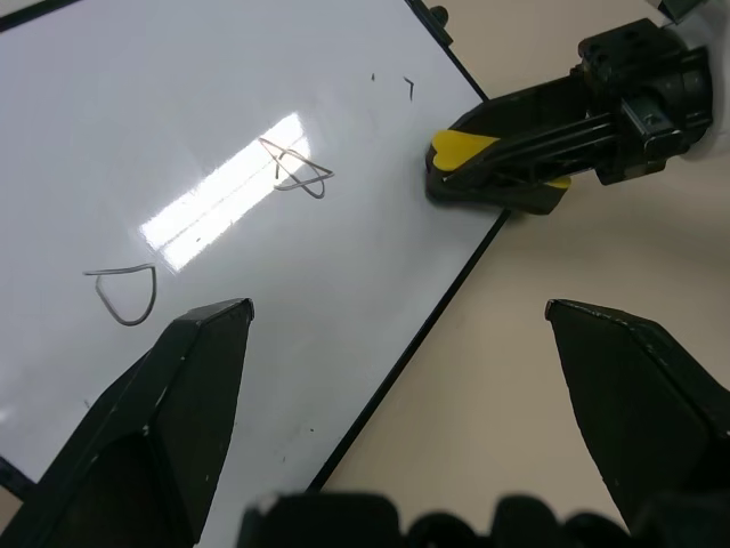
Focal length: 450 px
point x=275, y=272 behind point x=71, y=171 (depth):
34 millimetres.
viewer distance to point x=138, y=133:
173 millimetres.
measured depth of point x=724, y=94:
176 millimetres.
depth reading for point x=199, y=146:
185 millimetres.
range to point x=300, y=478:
180 millimetres.
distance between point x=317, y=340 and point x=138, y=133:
110 millimetres.
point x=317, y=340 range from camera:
196 millimetres.
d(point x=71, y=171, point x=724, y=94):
251 millimetres.
